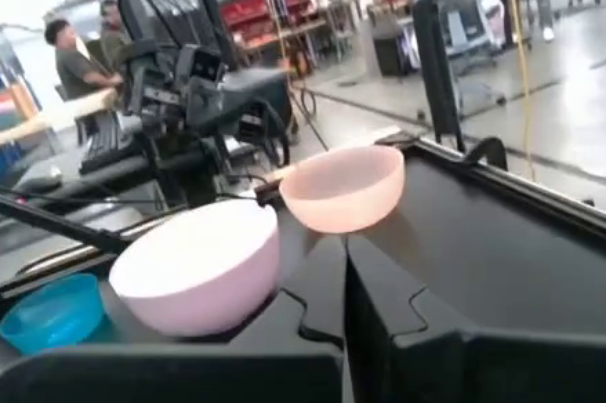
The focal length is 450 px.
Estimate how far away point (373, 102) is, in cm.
362.2
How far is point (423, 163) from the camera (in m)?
0.687
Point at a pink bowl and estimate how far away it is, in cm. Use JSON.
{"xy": [180, 293], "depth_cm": 39.9}
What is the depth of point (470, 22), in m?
3.352
